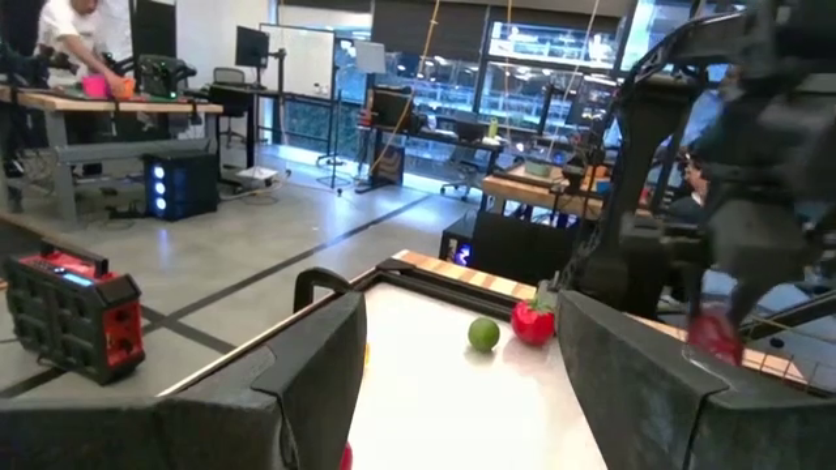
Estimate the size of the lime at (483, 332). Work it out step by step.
Real size ≈ 4.8 cm
Edge pixels: (475, 349), (490, 320)
Size in the image = √((490 - 475)² + (349 - 320)²) = 33 px
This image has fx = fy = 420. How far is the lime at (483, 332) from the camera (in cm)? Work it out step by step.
Depth = focal length · real size / size in the image = 420 · 4.8 / 33 = 61.1 cm
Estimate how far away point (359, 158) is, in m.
5.045
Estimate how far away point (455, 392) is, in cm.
53.0
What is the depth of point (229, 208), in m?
3.708
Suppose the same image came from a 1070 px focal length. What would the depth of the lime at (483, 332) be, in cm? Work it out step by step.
Depth = focal length · real size / size in the image = 1070 · 4.8 / 33 = 155.6 cm
